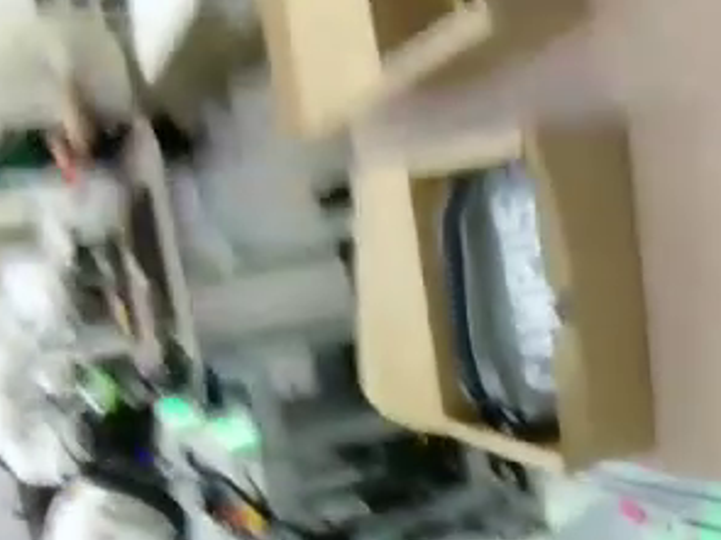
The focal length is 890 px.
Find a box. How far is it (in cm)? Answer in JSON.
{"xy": [580, 167], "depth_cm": 59.7}
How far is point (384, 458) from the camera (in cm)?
282.0
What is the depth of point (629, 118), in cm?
59.9
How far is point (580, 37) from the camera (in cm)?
62.2
